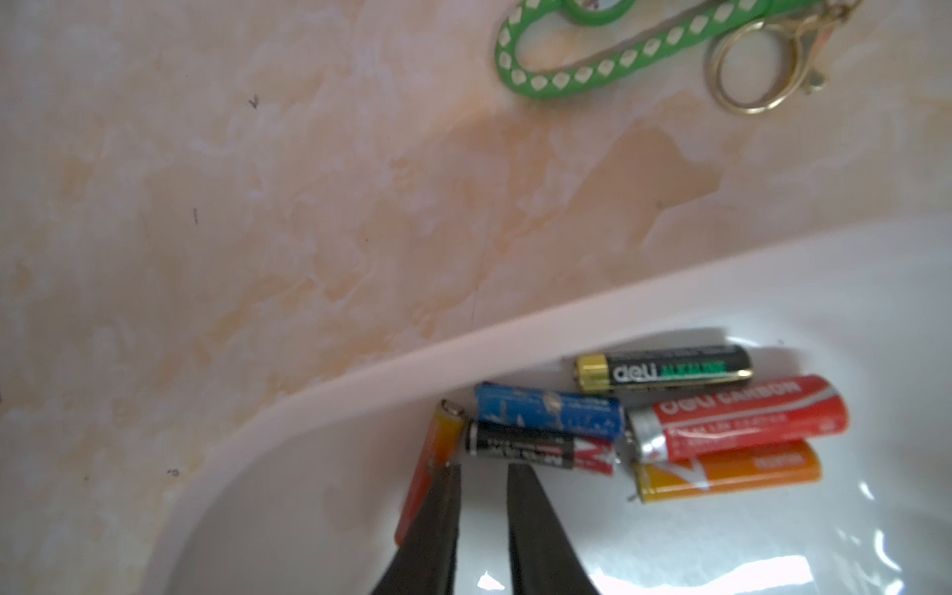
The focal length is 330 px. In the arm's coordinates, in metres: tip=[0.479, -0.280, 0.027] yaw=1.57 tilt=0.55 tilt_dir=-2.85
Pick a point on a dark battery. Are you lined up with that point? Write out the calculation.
Dark battery: at (557, 449)
Going straight down, the gripper lands at: (487, 462)
Offset right in the picture ≈ 0.022 m
Offset up in the picture ≈ 0.008 m
Picture right, in the arm's axes = (cos(yaw), sin(yaw)) = (cos(1.57), sin(1.57)) = (0.001, 1.000)
Picture up, in the arm's axes = (-sin(yaw), cos(yaw)) = (-1.000, 0.001)
Move = offset right × picture right + offset up × picture up = 0.022 × (0.001, 1.000) + 0.008 × (-1.000, 0.001) = (-0.008, 0.022) m
Target = tip + move = (0.479, -0.280) + (-0.008, 0.022) = (0.471, -0.258) m
Distance to move = √((-0.008)² + 0.022²) = 0.023 m
Lined up (within 0.02 m)? 0.023 ≥ 0.02, so no
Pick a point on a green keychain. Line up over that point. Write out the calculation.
Green keychain: at (788, 28)
Going straight down, the gripper lands at: (487, 462)
Offset right in the picture ≈ 0.087 m
Offset up in the picture ≈ 0.119 m
Picture right, in the arm's axes = (cos(yaw), sin(yaw)) = (cos(1.57), sin(1.57)) = (0.001, 1.000)
Picture up, in the arm's axes = (-sin(yaw), cos(yaw)) = (-1.000, 0.001)
Move = offset right × picture right + offset up × picture up = 0.087 × (0.001, 1.000) + 0.119 × (-1.000, 0.001) = (-0.119, 0.087) m
Target = tip + move = (0.479, -0.280) + (-0.119, 0.087) = (0.360, -0.193) m
Distance to move = √((-0.119)² + 0.087²) = 0.147 m
Lined up before the move (within 0.02 m)? 0.147 ≥ 0.02, so no
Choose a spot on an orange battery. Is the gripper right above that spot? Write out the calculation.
Orange battery: at (775, 465)
Going straight down, the gripper lands at: (487, 462)
Offset right in the picture ≈ 0.077 m
Offset up in the picture ≈ 0.007 m
Picture right, in the arm's axes = (cos(yaw), sin(yaw)) = (cos(1.57), sin(1.57)) = (0.001, 1.000)
Picture up, in the arm's axes = (-sin(yaw), cos(yaw)) = (-1.000, 0.001)
Move = offset right × picture right + offset up × picture up = 0.077 × (0.001, 1.000) + 0.007 × (-1.000, 0.001) = (-0.007, 0.077) m
Target = tip + move = (0.479, -0.280) + (-0.007, 0.077) = (0.472, -0.203) m
Distance to move = √((-0.007)² + 0.077²) = 0.077 m
Lined up (within 0.02 m)? 0.077 ≥ 0.02, so no
